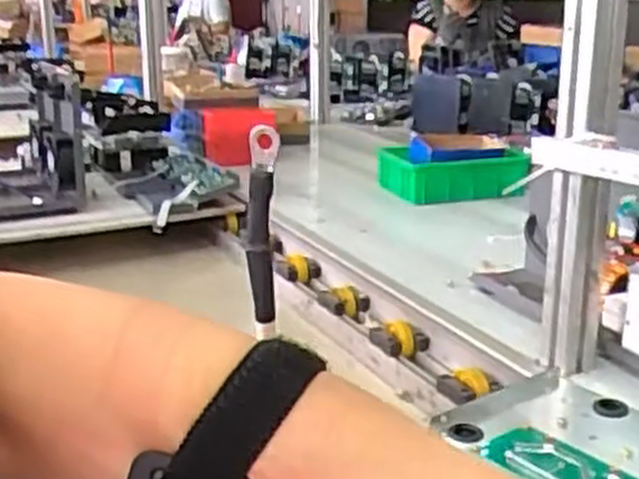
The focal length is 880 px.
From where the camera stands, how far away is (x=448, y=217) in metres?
1.509

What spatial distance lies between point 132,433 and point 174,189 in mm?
1420

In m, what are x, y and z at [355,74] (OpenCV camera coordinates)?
(0.116, -0.534, 2.839)

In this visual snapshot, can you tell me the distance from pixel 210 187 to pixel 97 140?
0.308 m

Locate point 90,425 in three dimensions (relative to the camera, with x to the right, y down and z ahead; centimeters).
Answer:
(-6.6, 5.4, 25.4)

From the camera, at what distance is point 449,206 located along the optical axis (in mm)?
1552

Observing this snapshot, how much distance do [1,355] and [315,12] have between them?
2.260 m

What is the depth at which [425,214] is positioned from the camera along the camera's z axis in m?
1.535

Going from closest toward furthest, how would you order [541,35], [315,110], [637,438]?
1. [637,438]
2. [315,110]
3. [541,35]

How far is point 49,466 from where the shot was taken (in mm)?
262

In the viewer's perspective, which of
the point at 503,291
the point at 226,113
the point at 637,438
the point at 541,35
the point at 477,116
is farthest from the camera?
the point at 541,35

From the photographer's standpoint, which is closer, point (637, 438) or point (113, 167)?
point (637, 438)

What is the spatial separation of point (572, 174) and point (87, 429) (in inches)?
24.89

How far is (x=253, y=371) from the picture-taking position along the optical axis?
26.1 cm

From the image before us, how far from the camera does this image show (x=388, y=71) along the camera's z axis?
2.783 metres

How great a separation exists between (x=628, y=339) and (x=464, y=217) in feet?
2.048

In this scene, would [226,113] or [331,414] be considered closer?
[331,414]

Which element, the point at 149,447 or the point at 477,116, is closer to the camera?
the point at 149,447

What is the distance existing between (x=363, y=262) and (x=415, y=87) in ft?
4.006

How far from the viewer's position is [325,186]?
177.3cm

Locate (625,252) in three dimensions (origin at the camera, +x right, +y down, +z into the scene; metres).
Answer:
(0.317, 0.013, 0.908)

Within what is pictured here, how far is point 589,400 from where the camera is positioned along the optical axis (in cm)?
70.0

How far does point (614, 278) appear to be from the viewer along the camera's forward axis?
36.56 inches
